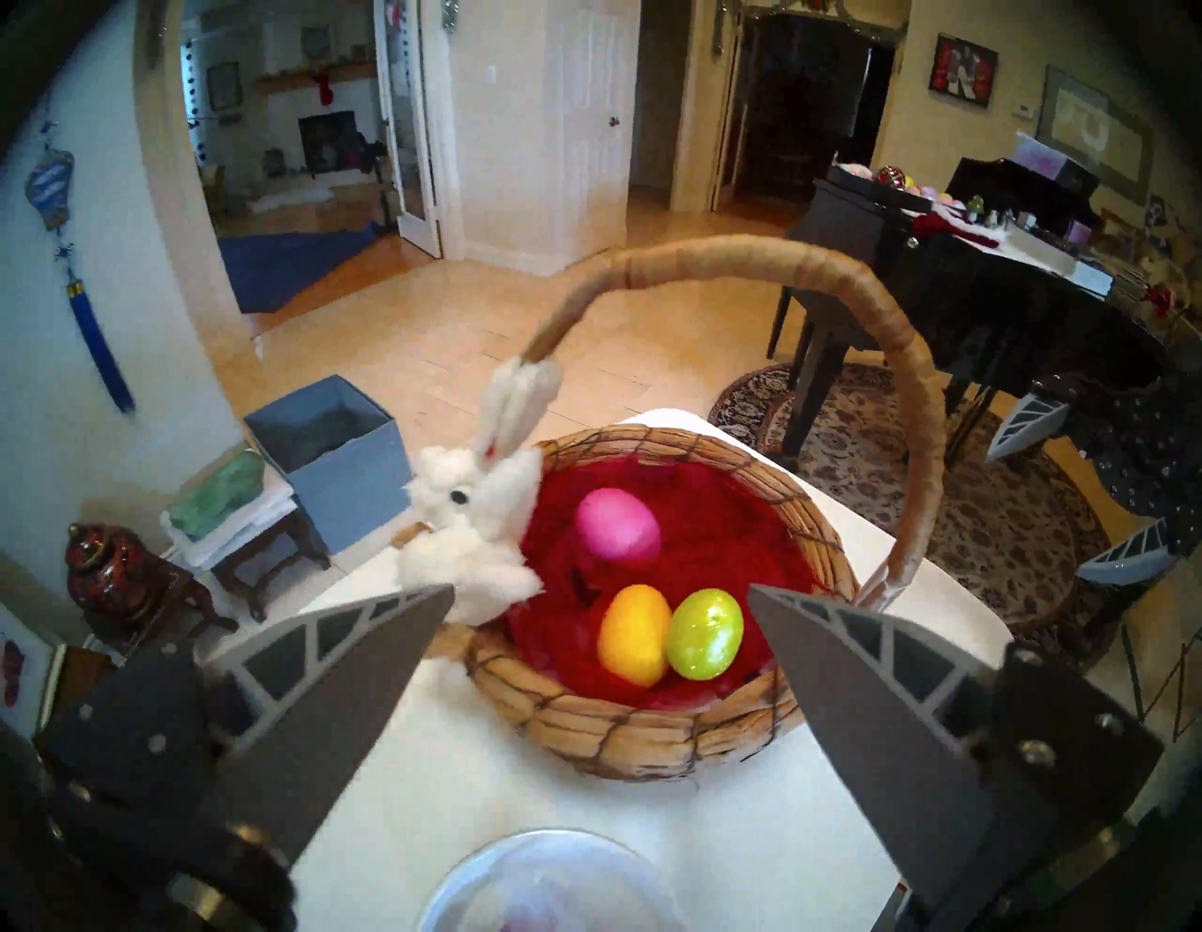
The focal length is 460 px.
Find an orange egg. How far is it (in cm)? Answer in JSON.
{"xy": [634, 635], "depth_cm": 22.4}
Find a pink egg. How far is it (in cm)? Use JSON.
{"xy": [617, 533], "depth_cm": 25.6}
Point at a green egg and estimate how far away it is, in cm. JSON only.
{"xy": [704, 632], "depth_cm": 20.5}
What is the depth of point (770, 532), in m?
0.291
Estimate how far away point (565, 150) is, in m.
2.630
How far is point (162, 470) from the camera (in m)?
0.998
